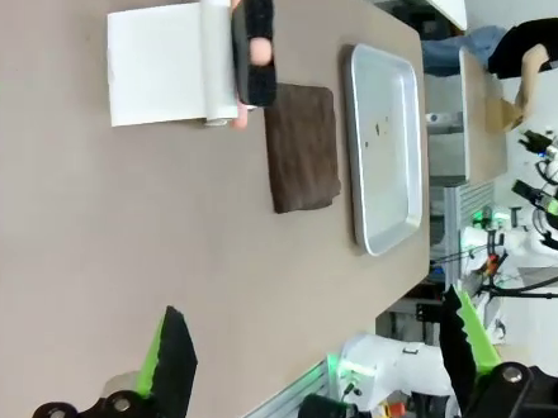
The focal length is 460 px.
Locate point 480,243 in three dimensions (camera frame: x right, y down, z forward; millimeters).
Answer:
(976, 174, 2077)

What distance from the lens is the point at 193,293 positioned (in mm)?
467

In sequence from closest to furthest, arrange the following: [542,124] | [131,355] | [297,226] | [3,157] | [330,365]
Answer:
[3,157] < [131,355] < [297,226] < [330,365] < [542,124]

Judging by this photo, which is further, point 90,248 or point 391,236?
point 391,236

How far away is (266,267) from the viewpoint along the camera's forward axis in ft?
1.860

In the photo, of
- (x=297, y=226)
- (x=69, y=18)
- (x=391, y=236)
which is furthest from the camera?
(x=391, y=236)

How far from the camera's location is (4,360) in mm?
299

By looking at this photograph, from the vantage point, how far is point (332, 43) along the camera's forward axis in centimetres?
69.4

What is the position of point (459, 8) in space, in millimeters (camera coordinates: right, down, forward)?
(662, -739, 1484)

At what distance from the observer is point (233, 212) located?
0.515m

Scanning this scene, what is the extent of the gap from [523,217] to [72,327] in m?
3.089

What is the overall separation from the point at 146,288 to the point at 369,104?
0.553 m

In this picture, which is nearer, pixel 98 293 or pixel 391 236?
pixel 98 293

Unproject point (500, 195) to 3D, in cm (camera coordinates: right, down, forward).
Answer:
(169.5, -9.5, 323.2)

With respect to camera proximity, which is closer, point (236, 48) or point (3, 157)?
point (3, 157)

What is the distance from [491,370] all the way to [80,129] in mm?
352

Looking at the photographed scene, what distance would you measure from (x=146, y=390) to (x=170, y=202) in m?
0.347

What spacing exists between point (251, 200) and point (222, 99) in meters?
0.193

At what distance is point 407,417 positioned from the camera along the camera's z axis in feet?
3.740

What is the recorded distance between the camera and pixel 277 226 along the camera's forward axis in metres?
0.581

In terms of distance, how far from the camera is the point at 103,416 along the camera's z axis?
0.098m

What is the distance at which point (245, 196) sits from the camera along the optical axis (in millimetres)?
531
